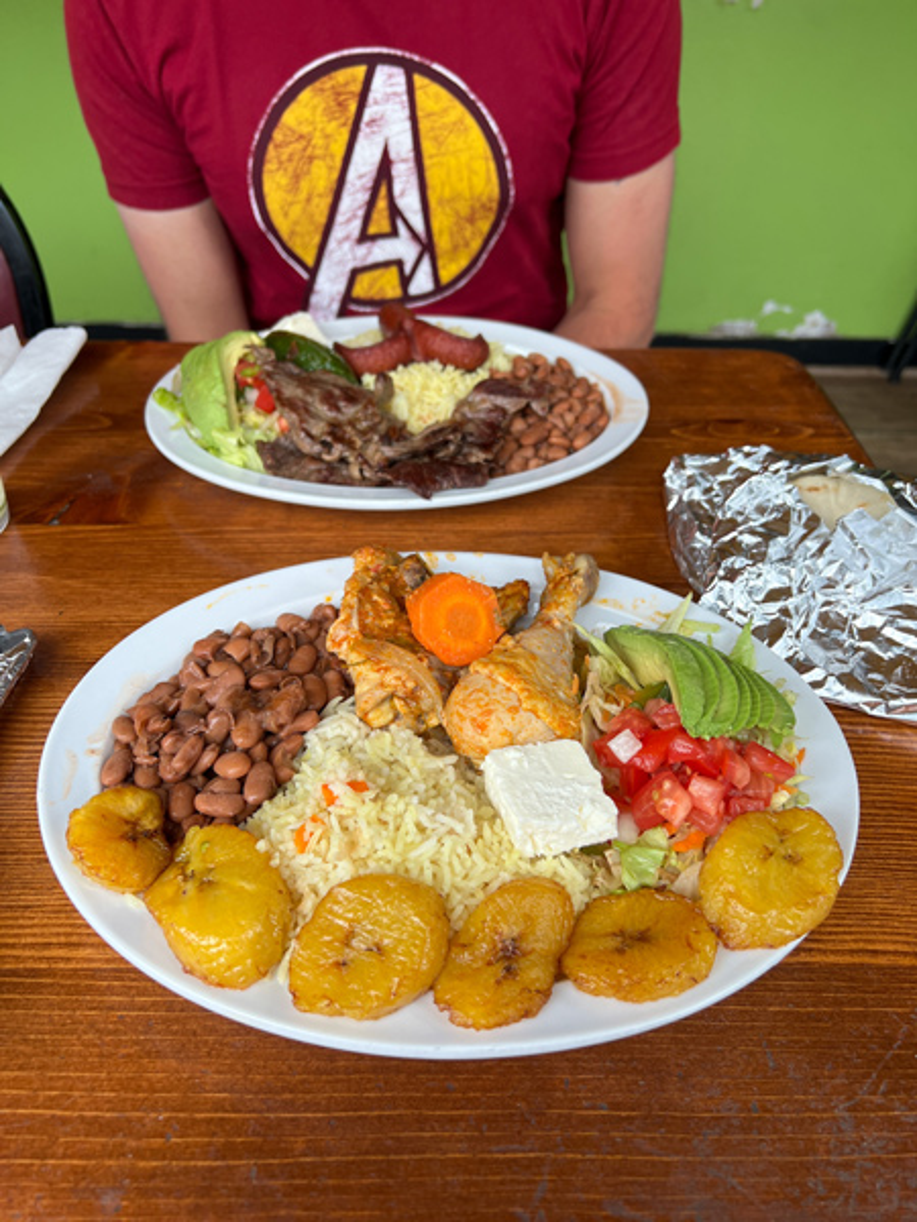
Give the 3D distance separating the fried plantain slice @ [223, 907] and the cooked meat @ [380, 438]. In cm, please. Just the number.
34.5
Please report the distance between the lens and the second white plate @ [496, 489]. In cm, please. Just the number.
63.9
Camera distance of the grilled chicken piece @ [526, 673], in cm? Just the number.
49.9
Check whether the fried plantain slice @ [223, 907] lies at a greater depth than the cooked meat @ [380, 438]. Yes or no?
no
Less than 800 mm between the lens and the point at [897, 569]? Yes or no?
yes
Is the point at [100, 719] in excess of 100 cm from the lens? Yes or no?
no
